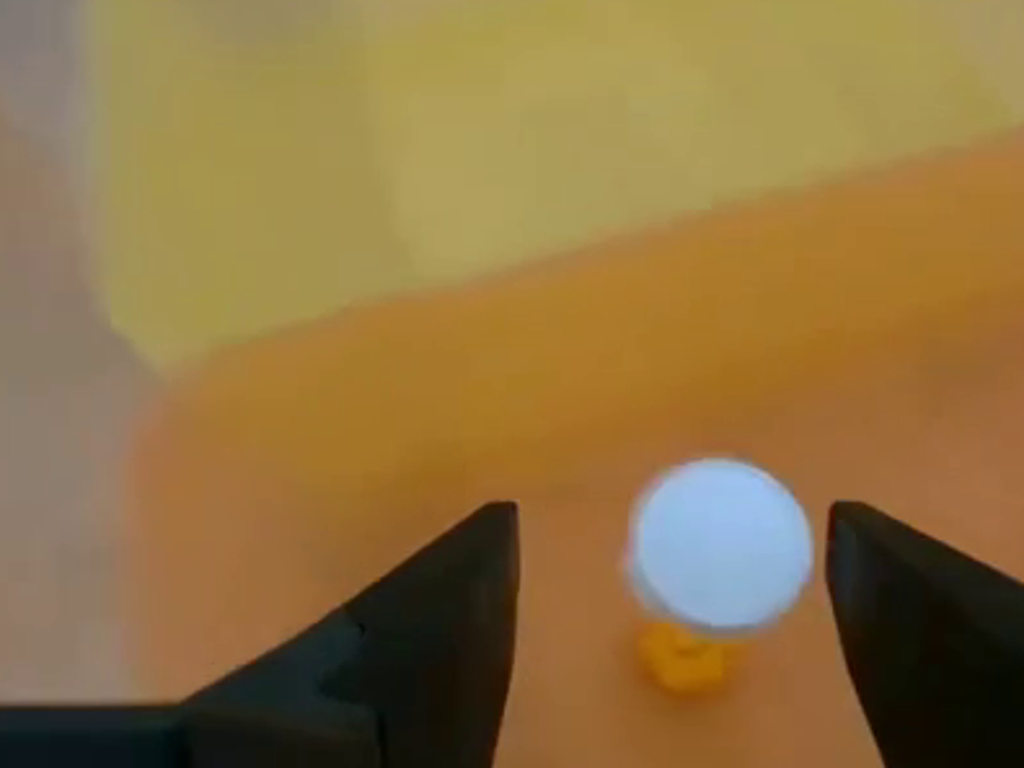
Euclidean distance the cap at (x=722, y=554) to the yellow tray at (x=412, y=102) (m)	0.199
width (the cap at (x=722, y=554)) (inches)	1.0
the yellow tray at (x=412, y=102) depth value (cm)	26.6
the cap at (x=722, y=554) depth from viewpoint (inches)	4.9
